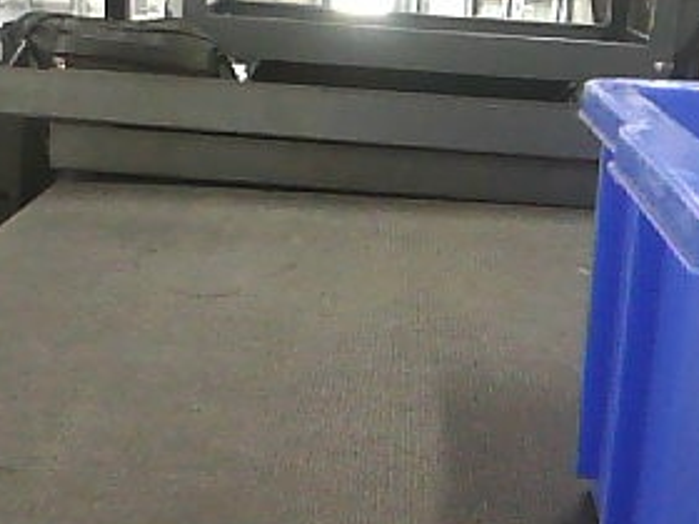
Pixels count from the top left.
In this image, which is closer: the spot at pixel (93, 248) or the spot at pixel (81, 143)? The spot at pixel (93, 248), it seems.
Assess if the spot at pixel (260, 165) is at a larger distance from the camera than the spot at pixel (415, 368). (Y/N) Y
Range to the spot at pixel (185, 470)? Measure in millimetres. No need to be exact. Around 531 millimeters.
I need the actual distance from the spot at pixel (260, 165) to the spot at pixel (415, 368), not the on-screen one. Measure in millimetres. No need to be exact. Somewhere around 407 millimeters.
